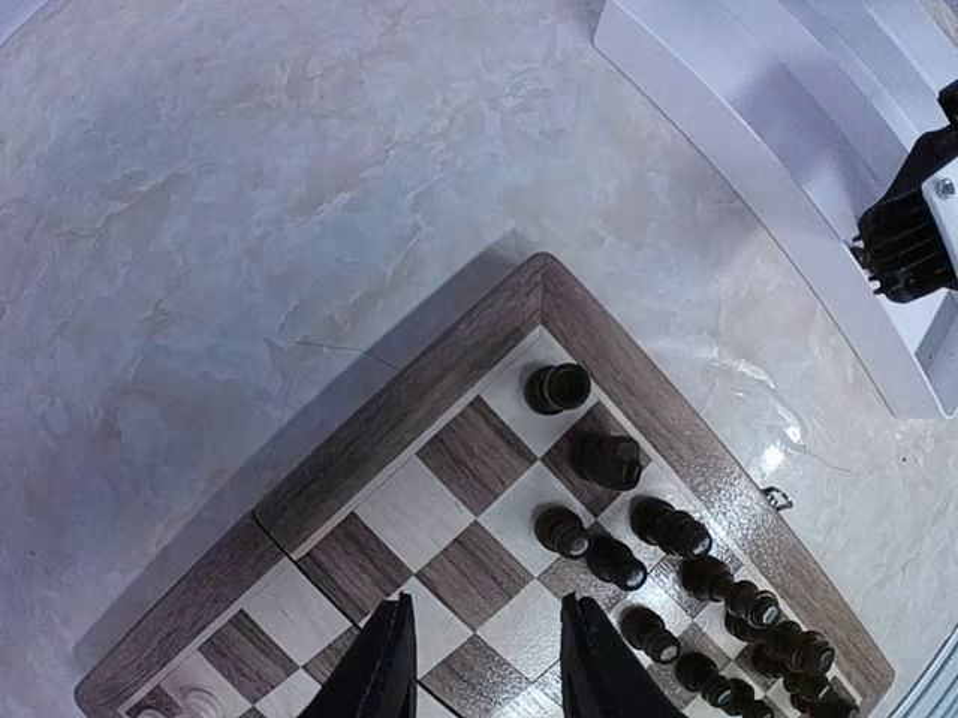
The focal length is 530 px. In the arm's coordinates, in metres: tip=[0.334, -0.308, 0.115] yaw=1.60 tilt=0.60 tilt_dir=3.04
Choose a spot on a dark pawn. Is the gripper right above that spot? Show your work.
Dark pawn: at (663, 527)
Where the gripper would land: (466, 541)
Gap right in the image ~ 0.061 m
Gap up in the image ~ 0.005 m
Image right, in the arm's axes = (cos(yaw), sin(yaw)) = (cos(1.60), sin(1.60)) = (-0.029, 1.000)
Image up, in the arm's axes = (-sin(yaw), cos(yaw)) = (-1.000, -0.029)
Move = gap right * image right + gap up * image up = 0.061 * (-0.029, 1.000) + 0.005 * (-1.000, -0.029) = (-0.007, 0.061) m
New position = tip + move = (0.334, -0.308) + (-0.007, 0.061) = (0.327, -0.247) m
Length of the move = sqrt((-0.007)**2 + 0.061**2) = 0.061 m
Lined up (within 0.02 m)? 0.061 >= 0.02, so no
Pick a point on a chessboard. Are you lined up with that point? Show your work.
Chessboard: at (416, 501)
Where the gripper would land: (466, 541)
Gap right in the image ~ -0.017 m
Gap up in the image ~ 0.014 m
Image right, in the arm's axes = (cos(yaw), sin(yaw)) = (cos(1.60), sin(1.60)) = (-0.029, 1.000)
Image up, in the arm's axes = (-sin(yaw), cos(yaw)) = (-1.000, -0.029)
Move = gap right * image right + gap up * image up = -0.017 * (-0.029, 1.000) + 0.014 * (-1.000, -0.029) = (-0.014, -0.017) m
New position = tip + move = (0.334, -0.308) + (-0.014, -0.017) = (0.320, -0.325) m
Length of the move = sqrt((-0.014)**2 + (-0.017)**2) = 0.022 m
Lined up (within 0.02 m)? 0.022 >= 0.02, so no
